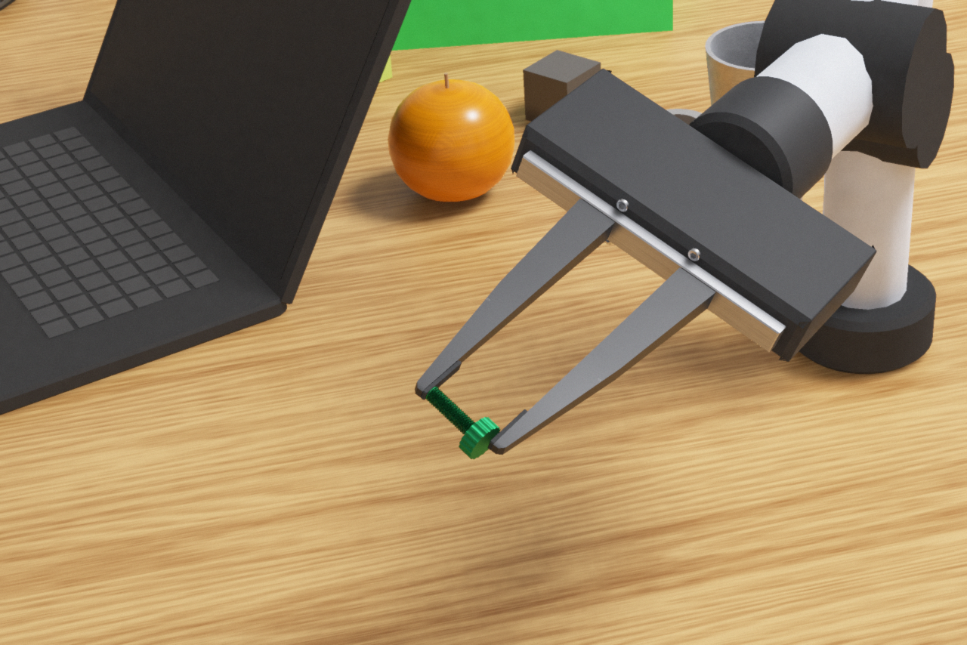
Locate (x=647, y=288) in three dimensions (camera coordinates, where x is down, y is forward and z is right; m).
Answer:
(-0.021, 1.125, 0.100)

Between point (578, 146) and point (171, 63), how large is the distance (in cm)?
61.8

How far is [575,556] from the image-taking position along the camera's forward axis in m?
0.92

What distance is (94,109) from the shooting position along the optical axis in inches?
53.41

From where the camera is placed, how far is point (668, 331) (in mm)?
675

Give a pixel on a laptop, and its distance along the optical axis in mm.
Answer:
(178, 182), 1240 mm

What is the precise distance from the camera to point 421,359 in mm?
1075

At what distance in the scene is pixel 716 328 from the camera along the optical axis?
1.08 m

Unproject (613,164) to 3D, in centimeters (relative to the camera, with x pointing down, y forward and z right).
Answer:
(-6.2, 71.7, 5.1)

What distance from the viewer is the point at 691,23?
145.2 cm

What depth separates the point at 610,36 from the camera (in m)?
1.44

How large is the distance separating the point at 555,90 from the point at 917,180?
259 mm

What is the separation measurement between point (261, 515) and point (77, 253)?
298 mm

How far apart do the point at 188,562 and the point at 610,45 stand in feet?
2.12

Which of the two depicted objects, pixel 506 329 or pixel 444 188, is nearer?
pixel 506 329

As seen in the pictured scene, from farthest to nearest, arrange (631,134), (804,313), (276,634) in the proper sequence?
(276,634)
(631,134)
(804,313)

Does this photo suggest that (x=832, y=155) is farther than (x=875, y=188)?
No

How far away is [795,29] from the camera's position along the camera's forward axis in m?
0.81
